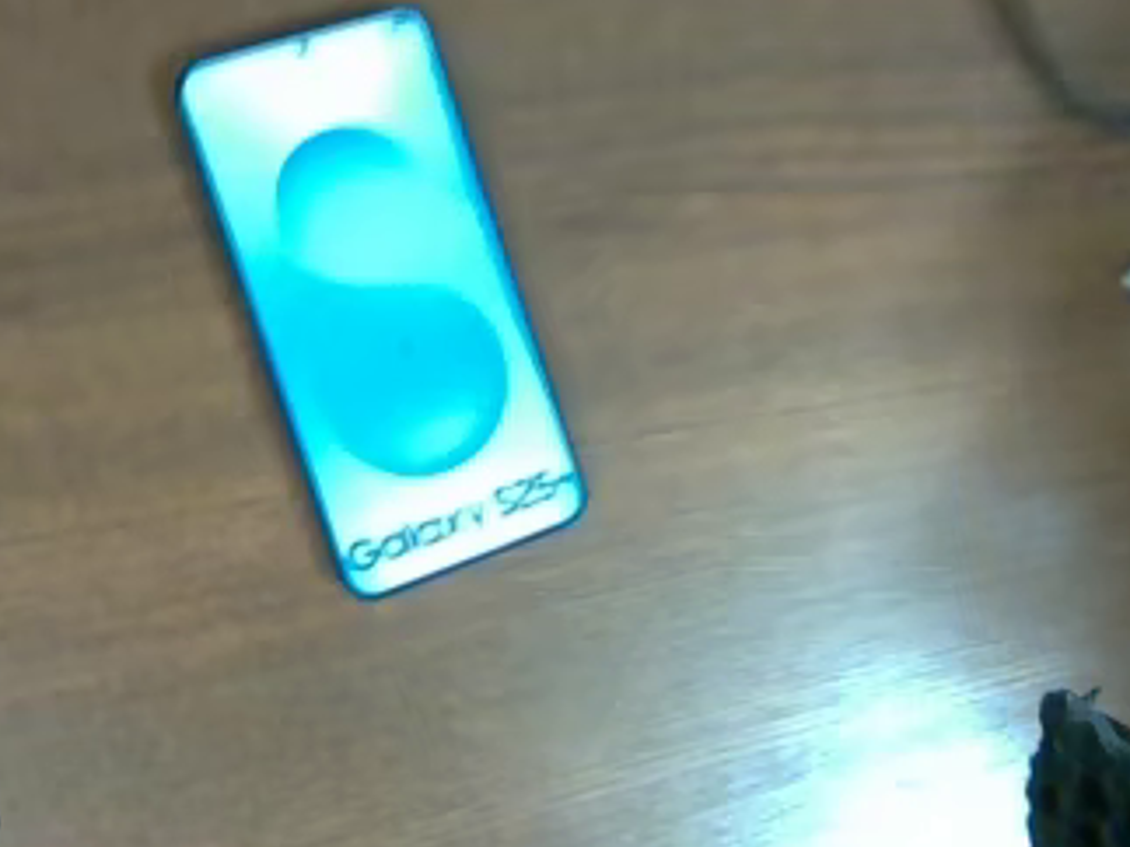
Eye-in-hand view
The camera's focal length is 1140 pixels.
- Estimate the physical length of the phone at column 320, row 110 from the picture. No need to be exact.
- Roughly 0.16 meters.
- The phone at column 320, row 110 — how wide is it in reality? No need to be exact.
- Just about 0.07 meters.
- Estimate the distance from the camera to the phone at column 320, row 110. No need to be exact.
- Looks like 0.32 meters.
